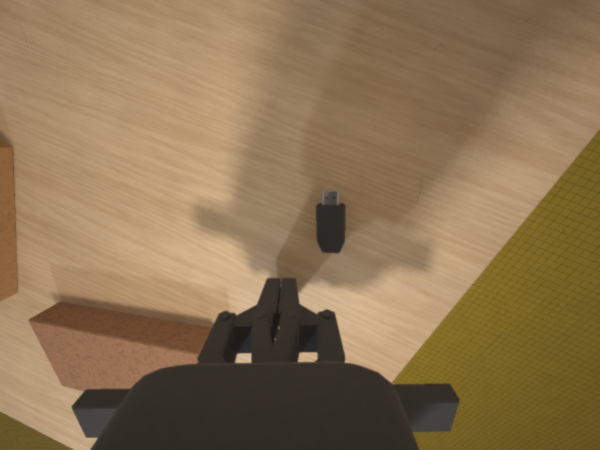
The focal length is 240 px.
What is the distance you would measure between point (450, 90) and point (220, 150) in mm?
101

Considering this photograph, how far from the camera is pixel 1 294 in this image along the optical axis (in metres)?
0.186

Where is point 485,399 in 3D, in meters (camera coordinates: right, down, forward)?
(0.751, 0.709, 0.969)

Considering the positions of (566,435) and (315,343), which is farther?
(566,435)

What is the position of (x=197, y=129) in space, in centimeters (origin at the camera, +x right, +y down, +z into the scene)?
(-5.0, -4.6, 11.7)

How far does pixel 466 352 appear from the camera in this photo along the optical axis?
91.1 centimetres

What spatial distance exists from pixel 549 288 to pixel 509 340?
23.7 cm

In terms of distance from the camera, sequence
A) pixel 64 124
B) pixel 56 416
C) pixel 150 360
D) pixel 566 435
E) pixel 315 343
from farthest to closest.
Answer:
1. pixel 566 435
2. pixel 56 416
3. pixel 150 360
4. pixel 64 124
5. pixel 315 343

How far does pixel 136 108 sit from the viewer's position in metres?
0.119

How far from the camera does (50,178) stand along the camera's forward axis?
0.484ft

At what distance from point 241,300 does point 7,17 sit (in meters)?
0.186

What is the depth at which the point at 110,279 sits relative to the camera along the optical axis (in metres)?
0.169

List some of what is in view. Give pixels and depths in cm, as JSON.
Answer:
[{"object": "box", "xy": [112, 345], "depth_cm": 15.9}, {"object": "plug", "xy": [330, 222], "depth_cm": 11.2}]

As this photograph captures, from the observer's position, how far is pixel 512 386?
0.921 metres

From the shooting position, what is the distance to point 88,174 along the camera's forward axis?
5.52 inches

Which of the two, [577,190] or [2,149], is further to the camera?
[577,190]

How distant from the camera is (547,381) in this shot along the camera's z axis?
0.881 m

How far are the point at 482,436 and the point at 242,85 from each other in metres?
1.584
